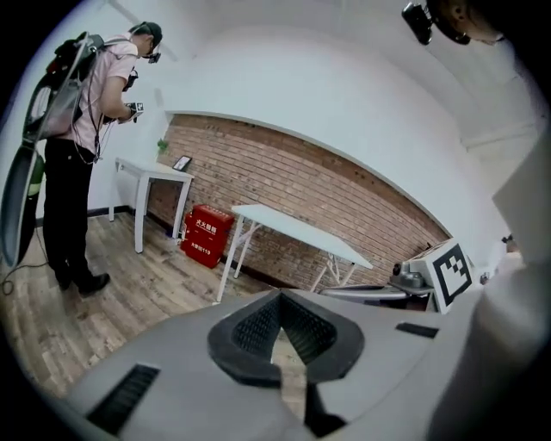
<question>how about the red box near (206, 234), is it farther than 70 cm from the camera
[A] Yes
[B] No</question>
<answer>A</answer>
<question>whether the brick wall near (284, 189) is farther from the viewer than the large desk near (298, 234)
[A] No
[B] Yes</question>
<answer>B</answer>
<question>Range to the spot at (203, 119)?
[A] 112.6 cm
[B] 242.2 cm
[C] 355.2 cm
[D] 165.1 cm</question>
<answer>A</answer>
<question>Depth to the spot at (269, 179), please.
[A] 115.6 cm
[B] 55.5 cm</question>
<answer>A</answer>
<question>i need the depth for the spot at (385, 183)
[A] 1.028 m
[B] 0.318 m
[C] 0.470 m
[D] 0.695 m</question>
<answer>A</answer>
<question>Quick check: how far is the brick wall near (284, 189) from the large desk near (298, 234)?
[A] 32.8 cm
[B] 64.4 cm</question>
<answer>B</answer>
